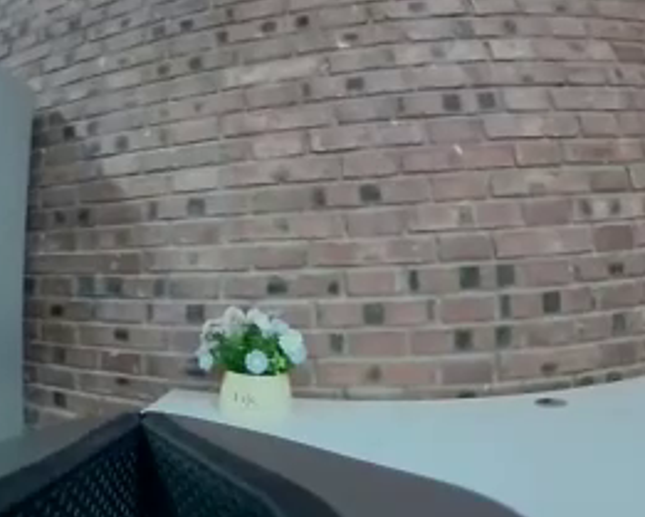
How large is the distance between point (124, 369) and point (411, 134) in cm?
77.7

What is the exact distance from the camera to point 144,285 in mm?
732

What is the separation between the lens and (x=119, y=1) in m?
0.742

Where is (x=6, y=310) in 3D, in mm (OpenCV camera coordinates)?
(-646, 129, 591)

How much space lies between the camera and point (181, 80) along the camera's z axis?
747 mm

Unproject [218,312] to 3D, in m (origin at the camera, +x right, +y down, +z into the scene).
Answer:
(-0.202, 0.113, 0.738)

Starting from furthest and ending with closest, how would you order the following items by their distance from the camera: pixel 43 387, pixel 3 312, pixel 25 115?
pixel 43 387 → pixel 25 115 → pixel 3 312

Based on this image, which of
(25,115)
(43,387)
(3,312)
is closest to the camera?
(3,312)

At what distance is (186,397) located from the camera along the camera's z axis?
679 millimetres

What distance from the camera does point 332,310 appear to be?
0.750 meters

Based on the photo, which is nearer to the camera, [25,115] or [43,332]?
[25,115]

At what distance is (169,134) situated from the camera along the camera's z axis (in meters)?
0.743

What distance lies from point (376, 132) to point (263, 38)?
32.4 centimetres

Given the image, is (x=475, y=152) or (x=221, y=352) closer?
(x=221, y=352)

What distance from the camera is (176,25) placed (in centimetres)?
74.9

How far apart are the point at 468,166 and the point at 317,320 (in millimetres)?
419

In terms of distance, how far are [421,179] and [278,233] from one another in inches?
11.80

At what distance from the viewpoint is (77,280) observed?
723 mm

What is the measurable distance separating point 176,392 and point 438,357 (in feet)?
1.690

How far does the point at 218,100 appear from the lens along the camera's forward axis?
0.751 m

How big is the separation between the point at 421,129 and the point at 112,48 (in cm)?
74.6

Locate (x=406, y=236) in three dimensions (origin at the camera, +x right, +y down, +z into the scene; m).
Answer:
(0.161, -0.041, 0.762)
